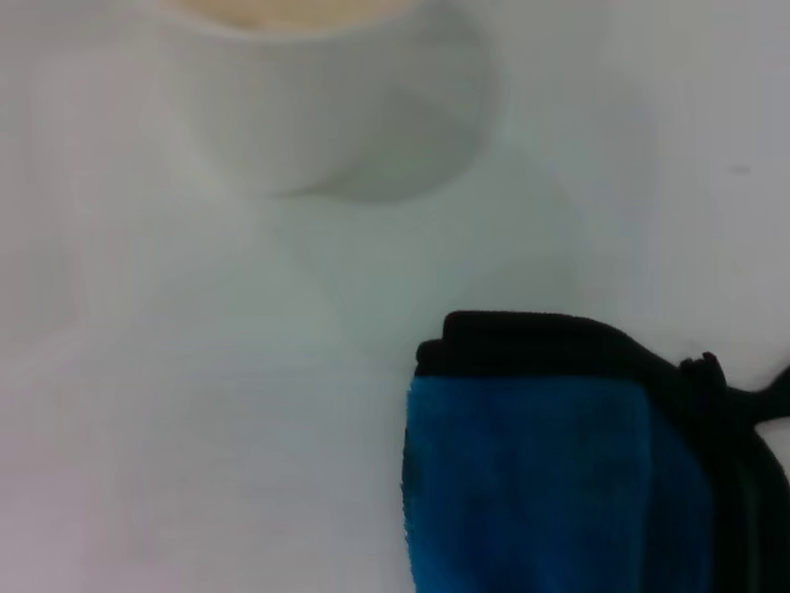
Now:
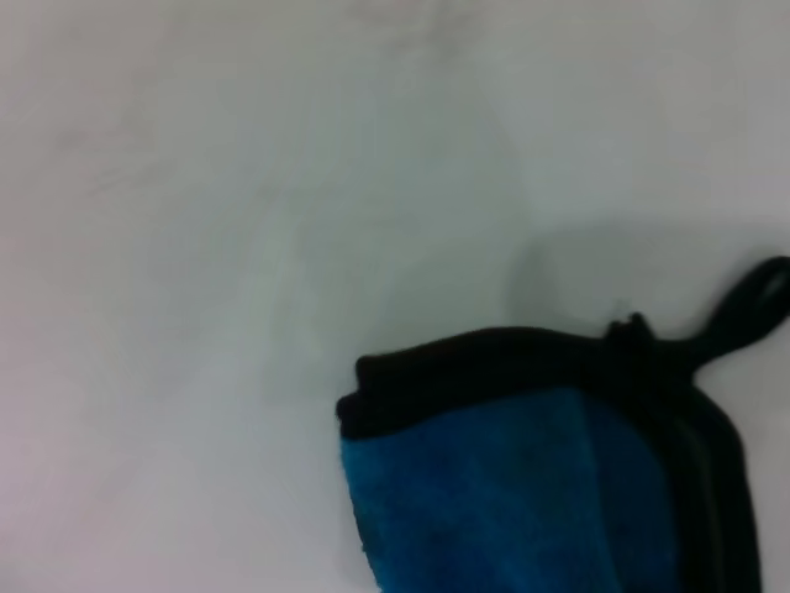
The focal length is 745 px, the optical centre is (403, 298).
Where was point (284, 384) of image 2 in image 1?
out of view
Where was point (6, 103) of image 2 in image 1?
out of view
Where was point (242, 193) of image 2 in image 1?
out of view
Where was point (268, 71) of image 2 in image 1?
out of view
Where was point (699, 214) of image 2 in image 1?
out of view
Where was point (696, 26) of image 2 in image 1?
out of view
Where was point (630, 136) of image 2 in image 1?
out of view
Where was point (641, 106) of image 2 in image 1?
out of view
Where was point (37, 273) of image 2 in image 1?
out of view
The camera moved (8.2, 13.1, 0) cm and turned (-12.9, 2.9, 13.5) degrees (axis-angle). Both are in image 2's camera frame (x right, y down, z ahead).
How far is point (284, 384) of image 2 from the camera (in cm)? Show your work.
Match in image 1: out of view, so can't triangulate
Estimated depth ≈ 17.7 cm
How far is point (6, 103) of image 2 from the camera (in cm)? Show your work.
Match in image 1: out of view, so can't triangulate
Estimated depth ≈ 17.5 cm
